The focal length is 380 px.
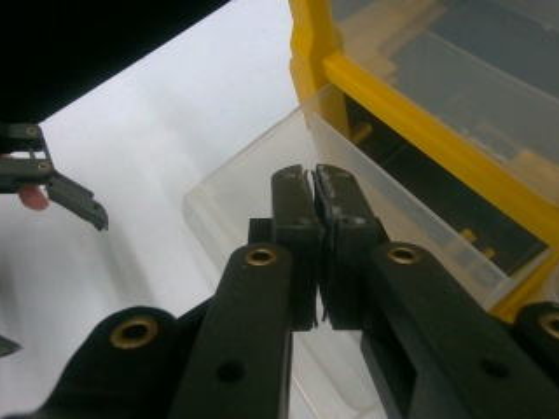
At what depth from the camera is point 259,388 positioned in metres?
0.05

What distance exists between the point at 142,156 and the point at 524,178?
30.7 cm

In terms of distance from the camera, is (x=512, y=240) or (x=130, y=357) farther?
(x=512, y=240)

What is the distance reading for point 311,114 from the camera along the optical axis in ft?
0.61

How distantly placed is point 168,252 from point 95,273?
0.06 metres

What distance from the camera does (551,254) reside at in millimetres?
123

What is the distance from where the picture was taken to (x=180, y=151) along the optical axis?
1.107 feet

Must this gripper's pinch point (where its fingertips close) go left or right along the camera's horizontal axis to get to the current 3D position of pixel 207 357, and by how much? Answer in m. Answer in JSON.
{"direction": "left", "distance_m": 0.020}

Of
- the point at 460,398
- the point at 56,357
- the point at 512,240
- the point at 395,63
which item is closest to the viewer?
the point at 460,398

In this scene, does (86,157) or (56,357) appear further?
(86,157)

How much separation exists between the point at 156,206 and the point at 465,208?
23.0 centimetres

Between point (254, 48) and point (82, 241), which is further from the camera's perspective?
point (254, 48)

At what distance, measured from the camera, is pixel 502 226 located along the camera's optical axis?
0.709ft

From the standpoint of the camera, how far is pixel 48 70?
501mm

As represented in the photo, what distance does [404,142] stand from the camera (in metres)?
0.26

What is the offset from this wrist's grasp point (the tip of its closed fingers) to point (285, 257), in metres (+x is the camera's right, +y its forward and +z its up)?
(-0.008, -0.036, -0.003)

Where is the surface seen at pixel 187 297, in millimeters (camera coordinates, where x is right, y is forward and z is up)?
(-64, 267, -62)

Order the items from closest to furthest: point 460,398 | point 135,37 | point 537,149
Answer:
point 460,398, point 537,149, point 135,37

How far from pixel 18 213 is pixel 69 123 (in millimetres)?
106

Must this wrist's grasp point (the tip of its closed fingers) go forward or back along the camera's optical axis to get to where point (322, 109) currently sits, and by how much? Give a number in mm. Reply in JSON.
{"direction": "forward", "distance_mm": 80}

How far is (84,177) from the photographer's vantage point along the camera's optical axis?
1.154 feet

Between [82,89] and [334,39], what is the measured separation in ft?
1.40

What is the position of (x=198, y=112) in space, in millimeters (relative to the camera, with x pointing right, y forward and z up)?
(-76, 356, 91)

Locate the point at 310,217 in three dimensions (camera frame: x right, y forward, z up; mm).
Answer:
(7, 87, -2)

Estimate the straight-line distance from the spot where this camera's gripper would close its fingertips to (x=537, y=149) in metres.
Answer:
0.08

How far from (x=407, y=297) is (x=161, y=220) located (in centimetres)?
26.9

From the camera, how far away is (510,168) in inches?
4.84
